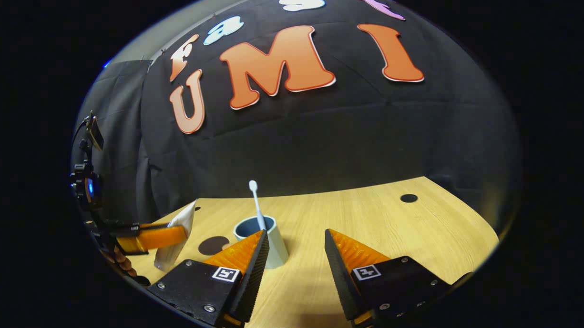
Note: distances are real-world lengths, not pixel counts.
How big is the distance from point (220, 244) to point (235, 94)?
0.537m

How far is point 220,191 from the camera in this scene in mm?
684

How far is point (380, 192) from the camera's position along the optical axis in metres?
0.412

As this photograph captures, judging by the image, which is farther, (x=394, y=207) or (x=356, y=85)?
(x=356, y=85)

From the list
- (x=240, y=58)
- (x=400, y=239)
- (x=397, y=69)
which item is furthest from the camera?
(x=240, y=58)

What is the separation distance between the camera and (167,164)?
651 mm

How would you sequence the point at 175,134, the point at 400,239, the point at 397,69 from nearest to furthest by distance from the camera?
the point at 400,239
the point at 397,69
the point at 175,134

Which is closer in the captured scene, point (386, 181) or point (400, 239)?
point (400, 239)

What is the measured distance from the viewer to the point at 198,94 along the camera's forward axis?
497 millimetres

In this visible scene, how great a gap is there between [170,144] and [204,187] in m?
0.352

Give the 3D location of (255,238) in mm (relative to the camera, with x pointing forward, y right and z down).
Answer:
(124, -34, 78)

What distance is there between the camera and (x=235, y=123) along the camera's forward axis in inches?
20.26

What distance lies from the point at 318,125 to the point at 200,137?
1.642ft

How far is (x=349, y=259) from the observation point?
8.1 cm

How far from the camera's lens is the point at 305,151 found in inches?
19.55

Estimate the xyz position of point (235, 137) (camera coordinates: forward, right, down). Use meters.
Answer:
(0.540, -0.210, -0.114)

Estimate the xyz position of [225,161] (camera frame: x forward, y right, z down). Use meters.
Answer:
(0.600, -0.279, -0.012)

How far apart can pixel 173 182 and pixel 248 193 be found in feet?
1.617

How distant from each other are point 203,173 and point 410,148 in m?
0.875

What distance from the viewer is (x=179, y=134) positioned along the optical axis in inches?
24.11

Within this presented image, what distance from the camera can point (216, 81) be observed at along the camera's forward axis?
1.494 ft

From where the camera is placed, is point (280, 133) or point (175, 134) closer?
point (280, 133)

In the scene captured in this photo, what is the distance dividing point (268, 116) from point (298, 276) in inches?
19.31
